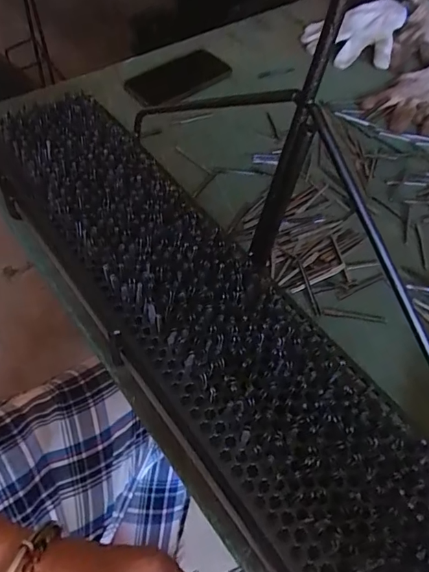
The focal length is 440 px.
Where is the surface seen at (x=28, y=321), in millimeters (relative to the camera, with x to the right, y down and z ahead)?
(-475, 90, 1121)

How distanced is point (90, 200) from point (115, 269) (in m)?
0.09

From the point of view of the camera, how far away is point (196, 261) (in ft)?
1.25

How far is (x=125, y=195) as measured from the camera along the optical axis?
42.0 centimetres

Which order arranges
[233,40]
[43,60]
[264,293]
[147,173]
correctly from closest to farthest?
[264,293] → [147,173] → [233,40] → [43,60]

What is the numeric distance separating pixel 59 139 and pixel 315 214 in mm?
308

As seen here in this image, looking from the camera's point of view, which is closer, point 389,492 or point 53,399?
point 389,492

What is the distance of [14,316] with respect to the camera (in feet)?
3.70

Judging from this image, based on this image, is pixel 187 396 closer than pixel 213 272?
Yes

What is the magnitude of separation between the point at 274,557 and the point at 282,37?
75.0 centimetres

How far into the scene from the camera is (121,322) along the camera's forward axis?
0.37 metres

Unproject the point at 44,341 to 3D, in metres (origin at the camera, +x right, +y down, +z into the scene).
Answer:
(-0.424, 0.137, 1.100)

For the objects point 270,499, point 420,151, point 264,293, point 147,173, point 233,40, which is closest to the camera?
point 270,499

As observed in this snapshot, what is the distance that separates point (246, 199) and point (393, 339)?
0.776ft

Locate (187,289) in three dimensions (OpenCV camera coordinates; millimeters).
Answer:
(-23, 2, 366)

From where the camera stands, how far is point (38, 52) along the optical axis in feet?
4.52

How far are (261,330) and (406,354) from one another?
0.591ft

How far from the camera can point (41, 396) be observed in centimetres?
44.9

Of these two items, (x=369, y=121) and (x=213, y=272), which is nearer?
(x=213, y=272)

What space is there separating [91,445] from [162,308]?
175 mm

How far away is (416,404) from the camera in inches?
17.13

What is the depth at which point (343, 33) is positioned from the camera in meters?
0.73

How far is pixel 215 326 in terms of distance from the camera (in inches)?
13.77
